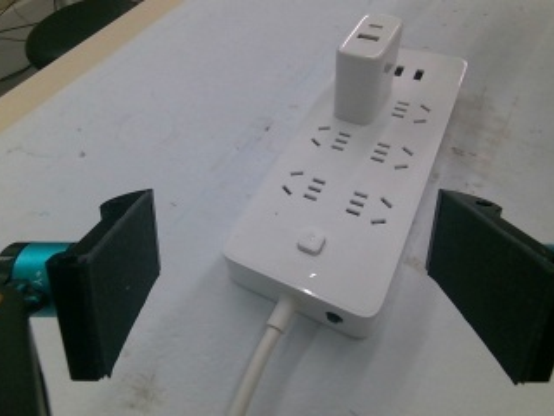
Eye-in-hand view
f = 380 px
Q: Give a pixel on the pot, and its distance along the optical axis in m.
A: I can't see the pot here.
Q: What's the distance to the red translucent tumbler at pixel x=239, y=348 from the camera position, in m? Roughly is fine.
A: I can't see the red translucent tumbler here.
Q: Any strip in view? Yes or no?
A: Yes.
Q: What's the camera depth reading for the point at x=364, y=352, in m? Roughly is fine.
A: Around 0.19 m.
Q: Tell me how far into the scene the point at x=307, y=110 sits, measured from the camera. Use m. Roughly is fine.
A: 0.30 m, roughly.
